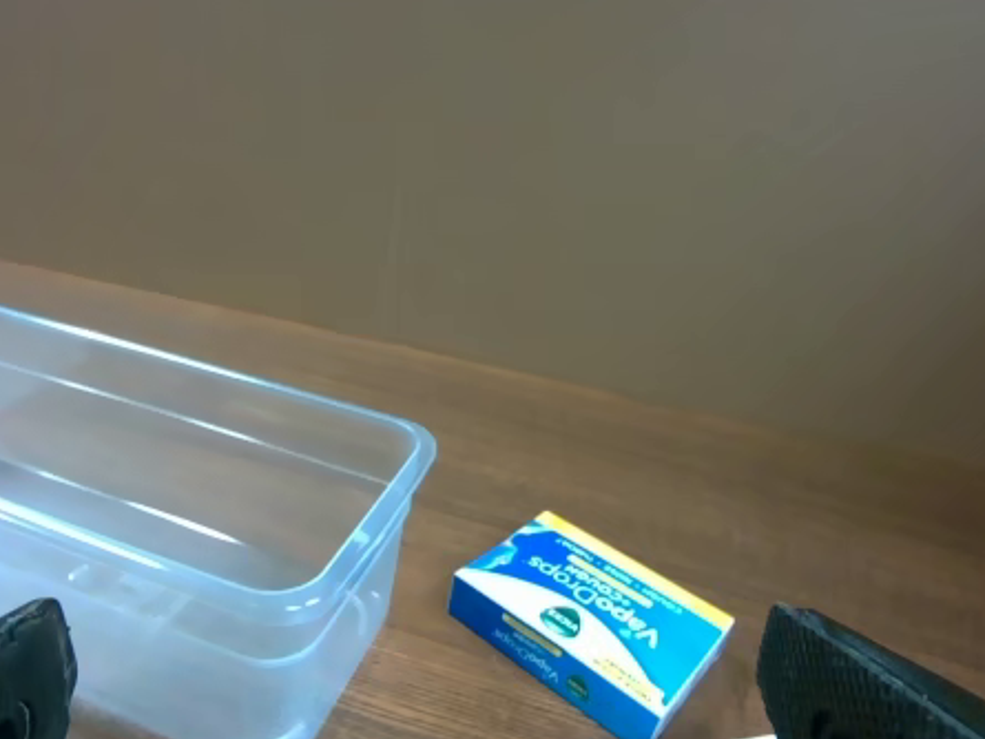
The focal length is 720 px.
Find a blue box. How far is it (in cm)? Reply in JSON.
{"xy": [598, 625], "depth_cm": 33.0}
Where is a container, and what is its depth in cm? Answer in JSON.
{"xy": [3, 459], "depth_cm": 42.7}
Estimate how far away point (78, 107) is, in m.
0.64
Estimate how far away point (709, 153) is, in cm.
52.6
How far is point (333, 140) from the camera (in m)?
0.59
